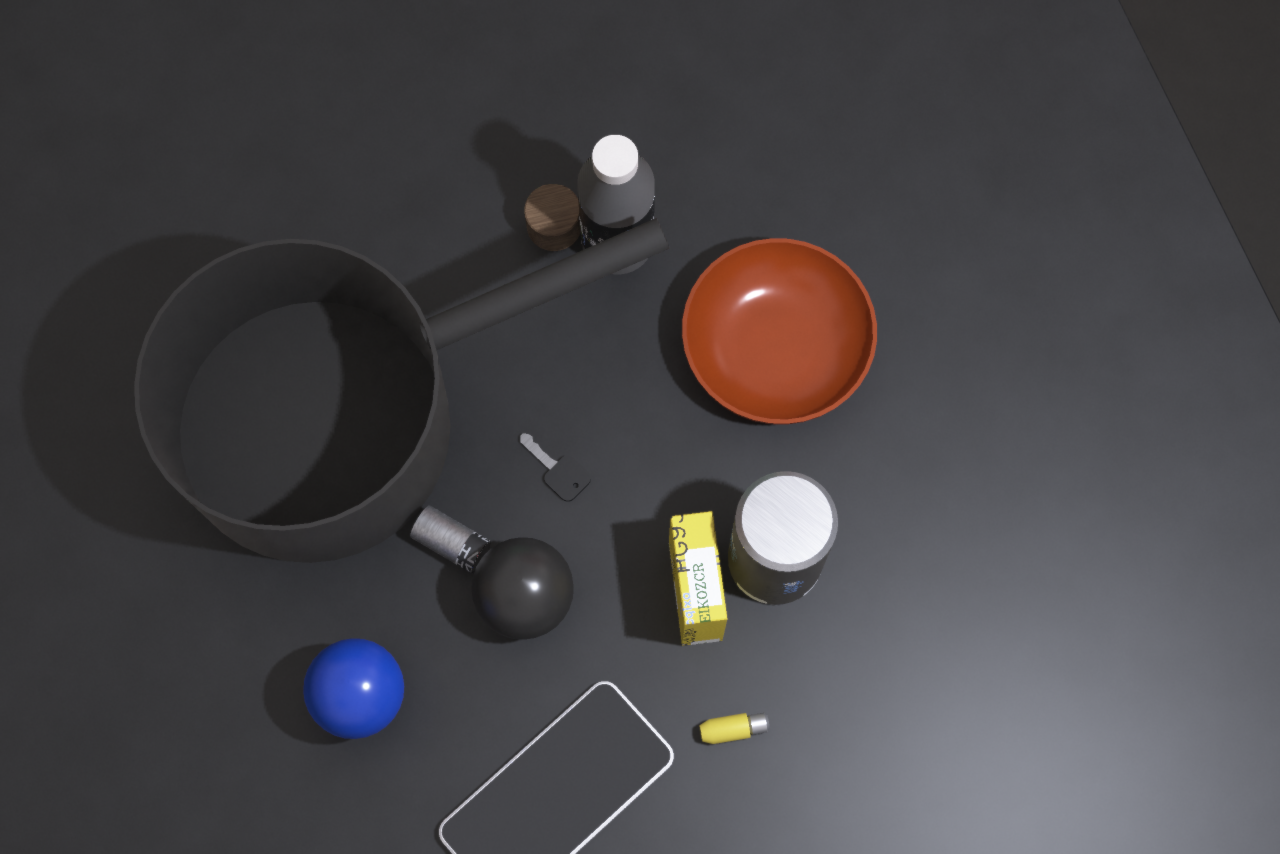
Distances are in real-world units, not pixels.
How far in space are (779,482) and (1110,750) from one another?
30.4cm

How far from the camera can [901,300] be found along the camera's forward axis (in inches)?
58.01

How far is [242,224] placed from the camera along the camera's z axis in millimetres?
1489

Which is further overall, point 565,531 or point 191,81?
point 191,81

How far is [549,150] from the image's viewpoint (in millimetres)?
1505

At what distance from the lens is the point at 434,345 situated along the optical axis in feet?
4.407

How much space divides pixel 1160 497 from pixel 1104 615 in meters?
0.095

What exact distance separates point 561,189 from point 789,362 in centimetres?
20.5

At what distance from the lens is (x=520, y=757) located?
137.7 centimetres

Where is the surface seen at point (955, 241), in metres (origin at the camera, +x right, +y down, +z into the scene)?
(0.230, -0.135, 1.486)

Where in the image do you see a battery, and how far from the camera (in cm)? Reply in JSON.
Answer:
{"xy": [449, 538], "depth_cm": 139.9}

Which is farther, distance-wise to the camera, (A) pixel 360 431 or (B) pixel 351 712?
(A) pixel 360 431

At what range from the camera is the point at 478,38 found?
1.530 meters

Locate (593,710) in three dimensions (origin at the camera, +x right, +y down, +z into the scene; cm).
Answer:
(-3.2, 19.3, 138.5)

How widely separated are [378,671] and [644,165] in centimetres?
38.1

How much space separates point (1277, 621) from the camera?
55.52 inches

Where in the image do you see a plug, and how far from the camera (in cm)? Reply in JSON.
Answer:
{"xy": [733, 727], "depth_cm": 137.3}

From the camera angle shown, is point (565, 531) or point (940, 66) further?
point (940, 66)

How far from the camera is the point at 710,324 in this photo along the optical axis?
4.779 ft
